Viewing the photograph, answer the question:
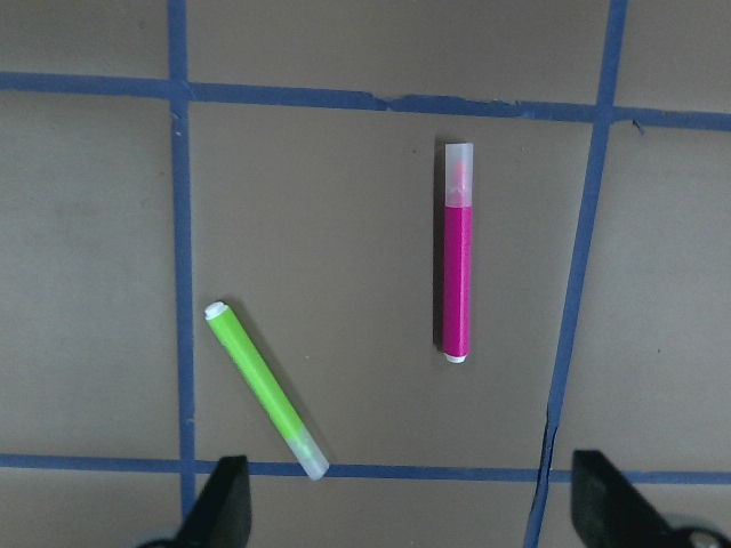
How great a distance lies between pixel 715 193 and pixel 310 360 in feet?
0.914

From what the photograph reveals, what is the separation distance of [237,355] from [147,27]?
0.197 m

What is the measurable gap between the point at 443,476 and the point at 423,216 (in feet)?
0.613

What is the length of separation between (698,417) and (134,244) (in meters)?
0.398

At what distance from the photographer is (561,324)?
35.2cm

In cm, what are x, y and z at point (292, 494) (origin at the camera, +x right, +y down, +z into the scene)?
(-5.3, 15.7, 37.8)

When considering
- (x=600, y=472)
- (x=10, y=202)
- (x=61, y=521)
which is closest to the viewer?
(x=600, y=472)

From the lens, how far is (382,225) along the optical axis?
32.8cm

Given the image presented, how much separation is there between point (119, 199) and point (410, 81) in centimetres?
18.6

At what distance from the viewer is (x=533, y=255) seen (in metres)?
0.338

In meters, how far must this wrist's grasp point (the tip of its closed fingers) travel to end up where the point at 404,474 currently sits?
0.231

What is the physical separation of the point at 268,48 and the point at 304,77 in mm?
25

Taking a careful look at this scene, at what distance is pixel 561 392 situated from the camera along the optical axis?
365 millimetres

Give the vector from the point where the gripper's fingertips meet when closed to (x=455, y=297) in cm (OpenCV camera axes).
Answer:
(4.3, -4.3, 17.2)

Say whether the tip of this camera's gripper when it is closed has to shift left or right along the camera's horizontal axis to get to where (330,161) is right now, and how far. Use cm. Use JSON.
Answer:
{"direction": "left", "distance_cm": 3.4}

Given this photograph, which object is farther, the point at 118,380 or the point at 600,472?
the point at 118,380

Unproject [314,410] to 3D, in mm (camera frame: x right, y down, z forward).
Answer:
(-36, 92, 359)

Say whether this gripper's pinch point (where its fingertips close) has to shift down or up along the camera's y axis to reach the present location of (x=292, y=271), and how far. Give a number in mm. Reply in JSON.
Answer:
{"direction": "up", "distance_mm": 59}

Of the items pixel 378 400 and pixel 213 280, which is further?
pixel 378 400

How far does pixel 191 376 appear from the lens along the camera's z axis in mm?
350

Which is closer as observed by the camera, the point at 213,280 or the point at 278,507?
the point at 213,280

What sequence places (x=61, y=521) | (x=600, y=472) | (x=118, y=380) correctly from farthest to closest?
(x=61, y=521), (x=118, y=380), (x=600, y=472)

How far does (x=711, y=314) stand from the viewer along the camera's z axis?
1.160 ft

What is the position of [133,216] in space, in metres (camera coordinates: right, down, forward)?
(-0.142, -0.035, 0.321)

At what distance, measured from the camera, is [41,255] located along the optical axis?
0.326m

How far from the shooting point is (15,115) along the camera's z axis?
30.4cm

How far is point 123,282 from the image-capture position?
33.2 cm
